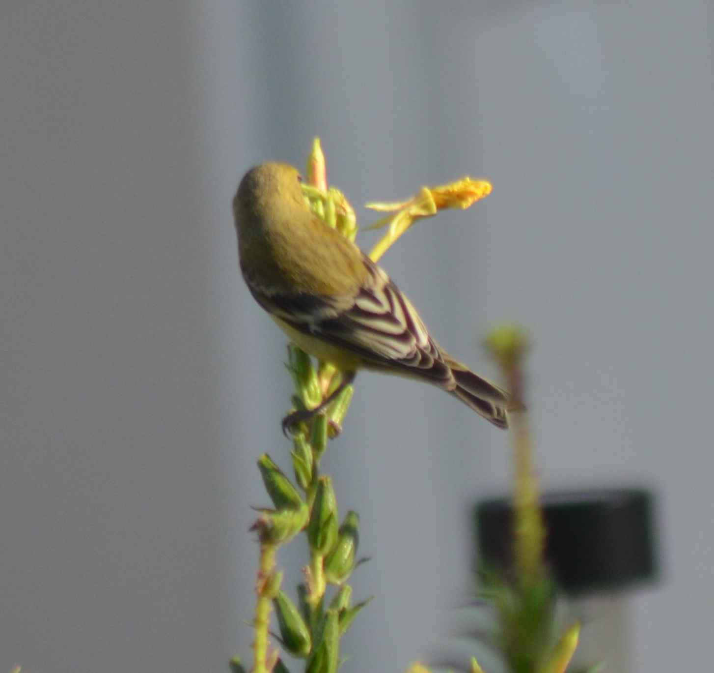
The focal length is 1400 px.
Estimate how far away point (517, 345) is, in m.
0.40
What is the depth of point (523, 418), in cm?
39.0
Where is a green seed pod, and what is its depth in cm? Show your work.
Position in the image: (323, 518)
Opposite edges: (320, 554), (326, 476)
Apparent span = √((326 − 320)² + (554 − 476)²) = 78 px
True span ≈ 2.3 cm
Depth = focal length × true span / apparent span = 1400 × 2.3 / 78 = 41.3 cm
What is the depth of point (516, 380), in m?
0.39
